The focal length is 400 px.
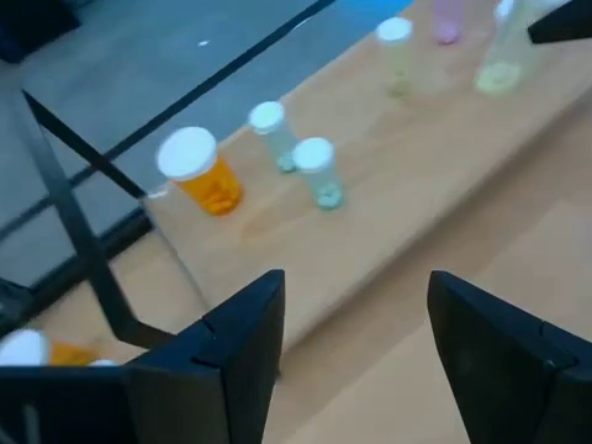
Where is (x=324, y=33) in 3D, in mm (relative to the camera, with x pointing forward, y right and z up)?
(1929, 143, 912)

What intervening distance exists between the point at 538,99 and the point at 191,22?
91.25 inches

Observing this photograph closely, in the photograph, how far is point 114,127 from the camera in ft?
6.496

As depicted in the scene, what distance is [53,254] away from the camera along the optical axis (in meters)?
1.680

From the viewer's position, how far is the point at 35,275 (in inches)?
64.94

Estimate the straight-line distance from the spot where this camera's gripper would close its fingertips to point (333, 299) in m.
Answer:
0.180

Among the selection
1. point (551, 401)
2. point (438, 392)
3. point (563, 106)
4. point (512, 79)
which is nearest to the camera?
point (551, 401)

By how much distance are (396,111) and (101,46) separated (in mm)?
2527

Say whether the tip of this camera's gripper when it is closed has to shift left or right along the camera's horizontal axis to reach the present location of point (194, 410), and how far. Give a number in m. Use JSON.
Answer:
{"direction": "left", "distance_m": 0.030}

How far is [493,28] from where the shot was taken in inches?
14.16

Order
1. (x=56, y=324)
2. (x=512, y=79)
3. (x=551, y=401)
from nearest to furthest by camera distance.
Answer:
(x=551, y=401), (x=512, y=79), (x=56, y=324)

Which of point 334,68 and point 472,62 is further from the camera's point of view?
point 334,68

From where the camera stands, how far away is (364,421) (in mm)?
282

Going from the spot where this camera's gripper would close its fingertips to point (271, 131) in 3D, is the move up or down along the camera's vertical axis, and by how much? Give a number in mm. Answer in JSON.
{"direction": "up", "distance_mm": 88}

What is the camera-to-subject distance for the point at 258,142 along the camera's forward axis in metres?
0.374

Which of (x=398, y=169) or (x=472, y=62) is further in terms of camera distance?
(x=472, y=62)

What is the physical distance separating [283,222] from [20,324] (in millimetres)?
282

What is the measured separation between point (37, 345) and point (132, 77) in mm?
2132

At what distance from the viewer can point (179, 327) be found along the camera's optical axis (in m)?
0.356

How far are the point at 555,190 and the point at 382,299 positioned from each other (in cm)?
17.2

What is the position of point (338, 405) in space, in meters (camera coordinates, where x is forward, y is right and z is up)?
(0.292, 0.032, -0.136)

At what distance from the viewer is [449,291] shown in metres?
0.088

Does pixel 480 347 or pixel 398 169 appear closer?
pixel 480 347

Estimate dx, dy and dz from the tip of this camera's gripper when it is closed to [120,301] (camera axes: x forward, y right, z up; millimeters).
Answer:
(58, -88, -12)

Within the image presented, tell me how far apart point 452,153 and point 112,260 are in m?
0.337

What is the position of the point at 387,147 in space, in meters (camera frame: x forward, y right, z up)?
(0.333, 0.078, 0.063)

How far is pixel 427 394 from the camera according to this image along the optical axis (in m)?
0.279
